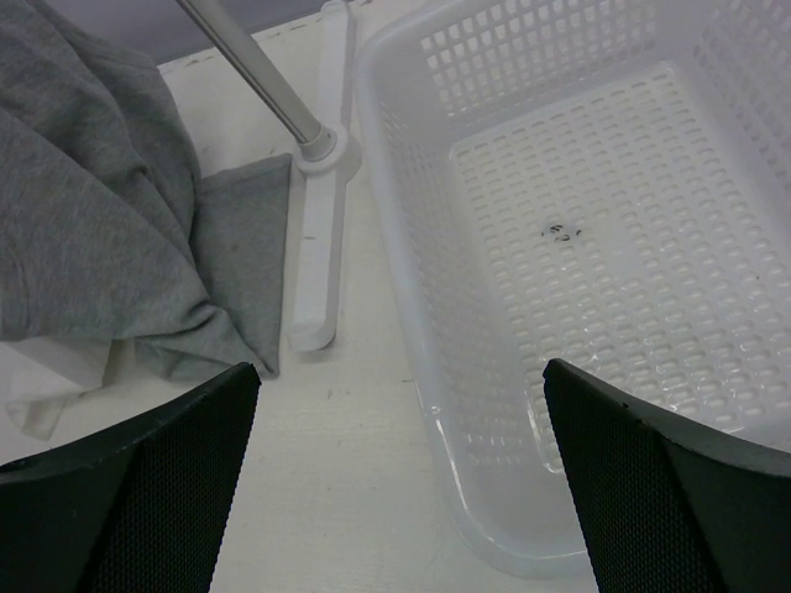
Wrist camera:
From the point of view of a person staring straight into this camera, is the grey cloth at 103,229 toward their left or right?
Right
If the wrist turned the camera away from the basket at 581,157, would it be turning right or left?
Left
